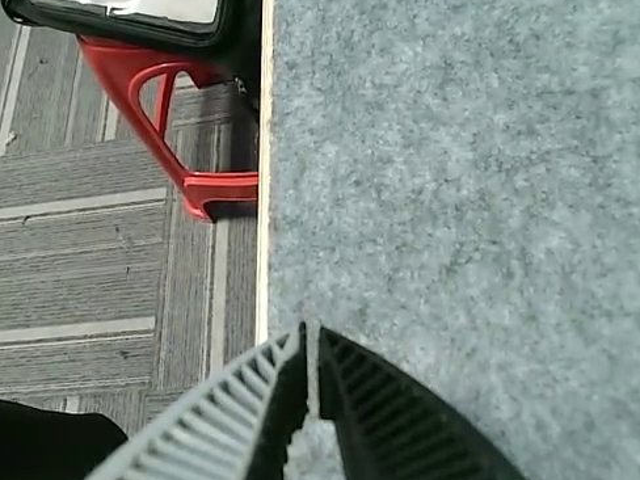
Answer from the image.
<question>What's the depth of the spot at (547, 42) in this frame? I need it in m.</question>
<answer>0.184</answer>
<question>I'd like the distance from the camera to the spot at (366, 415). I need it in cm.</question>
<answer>10.4</answer>
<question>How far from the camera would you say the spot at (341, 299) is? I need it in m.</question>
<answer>0.174</answer>
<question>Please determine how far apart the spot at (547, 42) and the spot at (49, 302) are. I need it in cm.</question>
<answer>134.4</answer>
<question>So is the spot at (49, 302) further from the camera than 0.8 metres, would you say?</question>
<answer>yep</answer>
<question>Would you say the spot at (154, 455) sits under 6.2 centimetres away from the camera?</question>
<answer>nope</answer>
